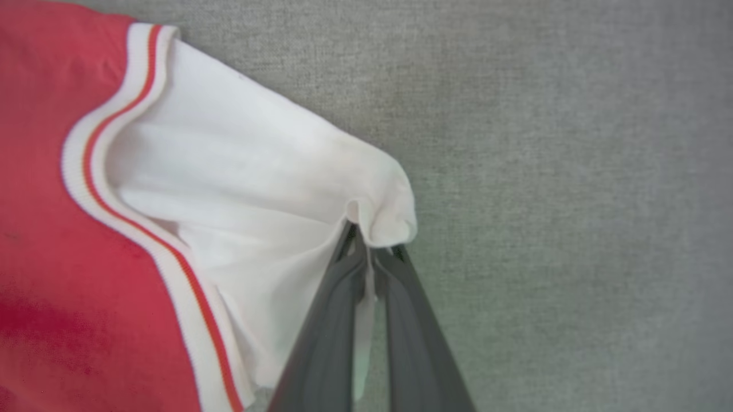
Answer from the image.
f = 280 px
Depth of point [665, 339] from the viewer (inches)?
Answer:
Roughly 4.5 inches from the viewpoint.
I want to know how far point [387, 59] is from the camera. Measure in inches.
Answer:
Close to 4.0 inches.
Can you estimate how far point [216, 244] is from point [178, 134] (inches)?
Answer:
It comes to 1.8 inches.
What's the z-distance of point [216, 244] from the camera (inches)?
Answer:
Maybe 4.5 inches.
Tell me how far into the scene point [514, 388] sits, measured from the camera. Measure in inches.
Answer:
About 4.5 inches.
